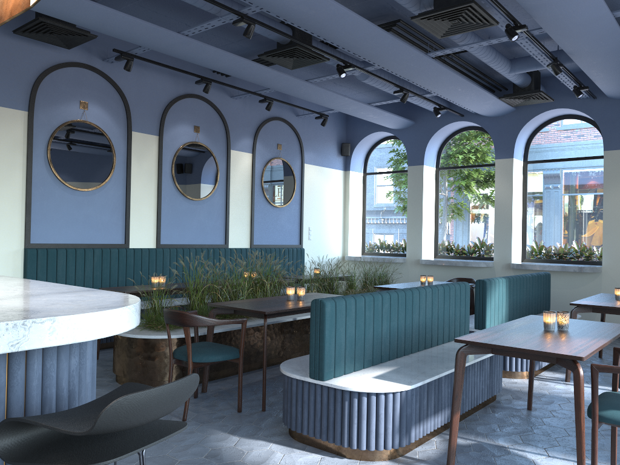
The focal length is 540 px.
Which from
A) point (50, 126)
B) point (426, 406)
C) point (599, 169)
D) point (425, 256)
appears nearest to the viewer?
point (426, 406)

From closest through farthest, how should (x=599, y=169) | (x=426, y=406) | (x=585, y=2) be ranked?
(x=426, y=406), (x=585, y=2), (x=599, y=169)

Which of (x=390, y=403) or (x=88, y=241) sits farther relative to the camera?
(x=88, y=241)

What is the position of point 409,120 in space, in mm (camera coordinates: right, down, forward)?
(1777, -2003, 9578)

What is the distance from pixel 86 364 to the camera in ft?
6.14

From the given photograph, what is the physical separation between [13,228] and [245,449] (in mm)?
4081

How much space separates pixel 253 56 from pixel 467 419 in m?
5.69

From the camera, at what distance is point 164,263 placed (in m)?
7.35

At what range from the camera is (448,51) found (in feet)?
20.0

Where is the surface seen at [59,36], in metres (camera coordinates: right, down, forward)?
(-2.66, -2.08, 5.70)

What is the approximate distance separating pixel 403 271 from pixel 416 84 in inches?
145

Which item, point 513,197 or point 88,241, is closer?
point 88,241

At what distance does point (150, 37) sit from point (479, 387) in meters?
4.64

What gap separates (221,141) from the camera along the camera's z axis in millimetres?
8212

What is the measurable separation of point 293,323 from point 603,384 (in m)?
3.06

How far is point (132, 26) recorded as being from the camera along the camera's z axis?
17.7ft

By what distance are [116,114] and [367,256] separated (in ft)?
17.6

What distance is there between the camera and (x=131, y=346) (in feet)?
15.2

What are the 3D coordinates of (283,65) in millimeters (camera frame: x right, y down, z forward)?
(-332, -2062, 6612)

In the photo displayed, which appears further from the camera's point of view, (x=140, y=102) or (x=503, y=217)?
(x=503, y=217)

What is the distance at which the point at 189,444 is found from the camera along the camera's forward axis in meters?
3.41

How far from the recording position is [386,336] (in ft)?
12.6

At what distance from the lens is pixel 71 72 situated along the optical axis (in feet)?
21.0
